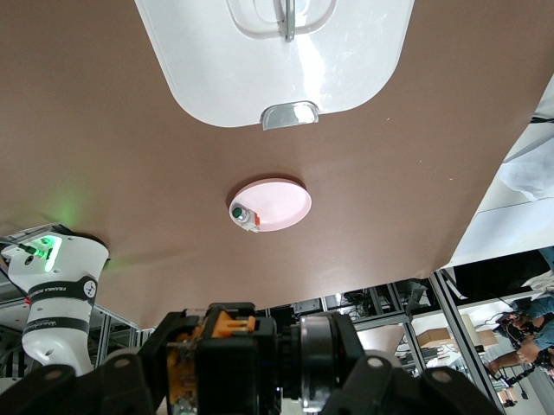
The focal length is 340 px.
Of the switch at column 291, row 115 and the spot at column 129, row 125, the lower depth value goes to the switch at column 291, row 115.
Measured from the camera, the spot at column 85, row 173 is 24 inches away.
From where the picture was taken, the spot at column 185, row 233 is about 32 inches away.
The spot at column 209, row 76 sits 13 inches from the camera.
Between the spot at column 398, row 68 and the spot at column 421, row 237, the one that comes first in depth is the spot at column 398, row 68.
